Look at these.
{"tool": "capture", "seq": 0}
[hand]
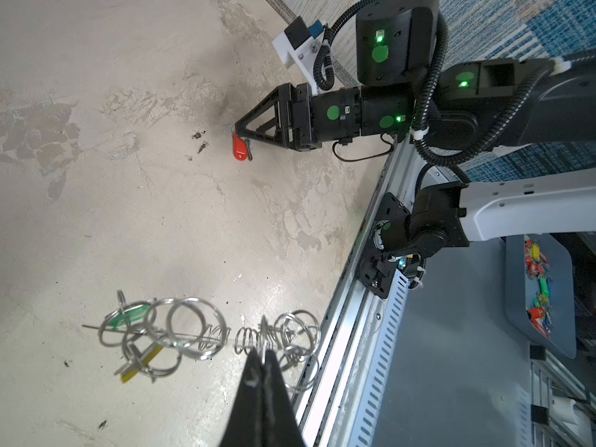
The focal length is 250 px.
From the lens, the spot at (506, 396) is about 593 millimeters away.
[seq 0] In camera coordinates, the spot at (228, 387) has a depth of 300 millimeters.
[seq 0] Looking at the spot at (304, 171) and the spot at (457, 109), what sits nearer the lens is the spot at (457, 109).
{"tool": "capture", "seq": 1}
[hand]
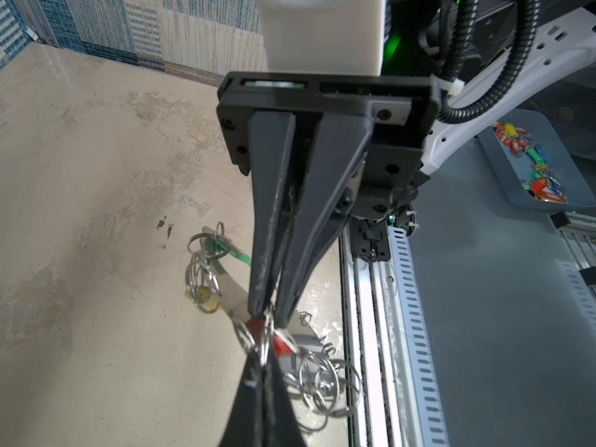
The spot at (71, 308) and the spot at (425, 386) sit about 509 millimeters from each other.
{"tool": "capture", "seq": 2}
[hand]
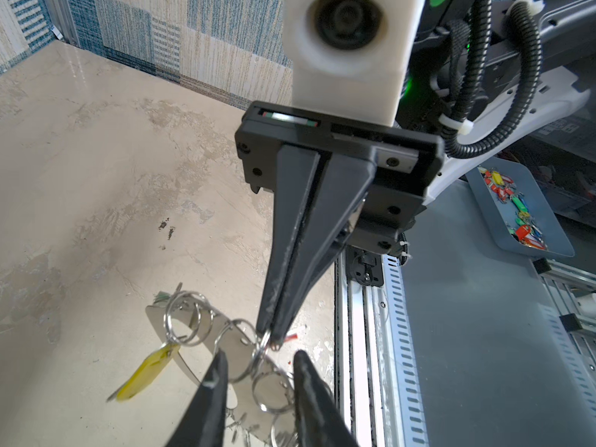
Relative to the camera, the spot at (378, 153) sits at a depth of 130 millimeters.
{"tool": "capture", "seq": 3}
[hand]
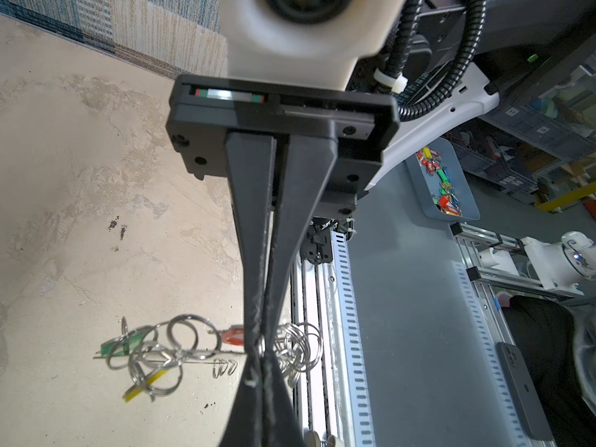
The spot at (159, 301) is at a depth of 352 millimeters.
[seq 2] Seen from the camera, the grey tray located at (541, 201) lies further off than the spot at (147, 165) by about 383 millimeters.
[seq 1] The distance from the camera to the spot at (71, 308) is 301 millimeters.
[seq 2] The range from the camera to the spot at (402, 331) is 475 millimeters.
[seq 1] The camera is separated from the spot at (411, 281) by 490 millimeters.
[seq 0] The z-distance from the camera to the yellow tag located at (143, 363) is 257 millimeters.
